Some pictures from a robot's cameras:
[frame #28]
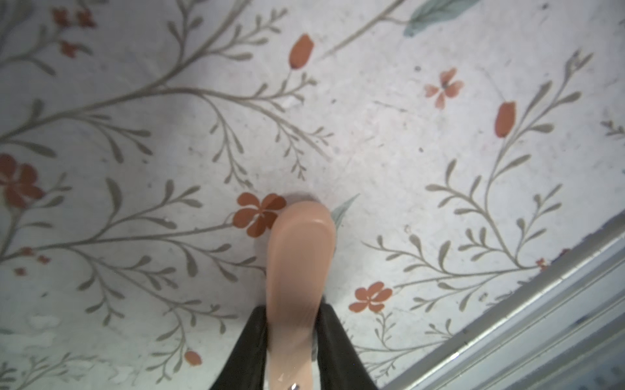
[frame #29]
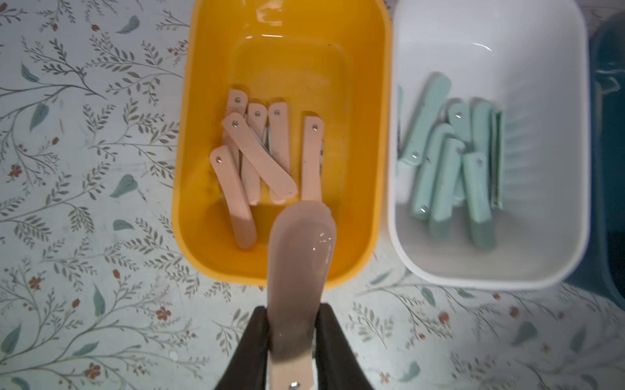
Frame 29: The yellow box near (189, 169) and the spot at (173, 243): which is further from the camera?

The spot at (173, 243).

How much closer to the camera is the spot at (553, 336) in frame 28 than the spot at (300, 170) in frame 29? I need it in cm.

11.4 centimetres.

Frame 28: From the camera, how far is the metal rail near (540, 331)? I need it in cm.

11.8 centimetres.

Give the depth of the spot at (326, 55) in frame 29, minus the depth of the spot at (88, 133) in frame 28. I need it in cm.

17.6 centimetres.

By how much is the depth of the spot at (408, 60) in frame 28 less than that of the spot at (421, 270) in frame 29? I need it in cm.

10.6 centimetres.

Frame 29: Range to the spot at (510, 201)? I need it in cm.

22.4 centimetres.

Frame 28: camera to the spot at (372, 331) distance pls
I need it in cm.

10.8 centimetres.

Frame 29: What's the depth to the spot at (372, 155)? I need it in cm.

18.3 centimetres.

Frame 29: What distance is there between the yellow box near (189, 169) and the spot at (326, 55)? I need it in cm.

18.2 centimetres.

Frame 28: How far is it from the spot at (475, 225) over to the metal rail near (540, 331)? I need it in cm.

8.7 centimetres.

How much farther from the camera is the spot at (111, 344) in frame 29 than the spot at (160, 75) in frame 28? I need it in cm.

17.3 centimetres.

